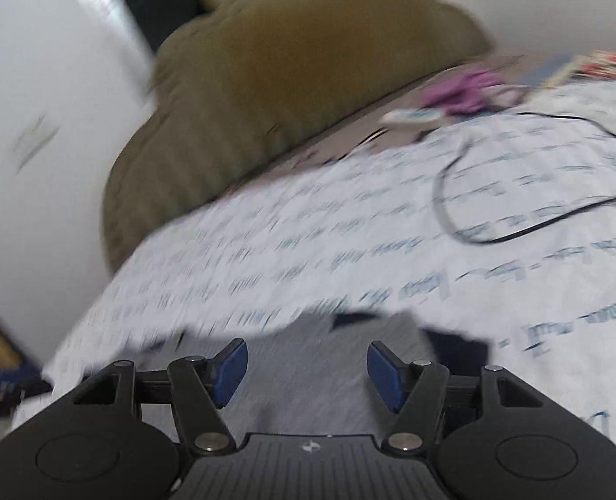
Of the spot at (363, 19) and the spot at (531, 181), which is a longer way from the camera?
the spot at (363, 19)
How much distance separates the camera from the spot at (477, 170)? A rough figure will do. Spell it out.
thirty-four centimetres
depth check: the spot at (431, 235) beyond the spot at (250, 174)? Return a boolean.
false
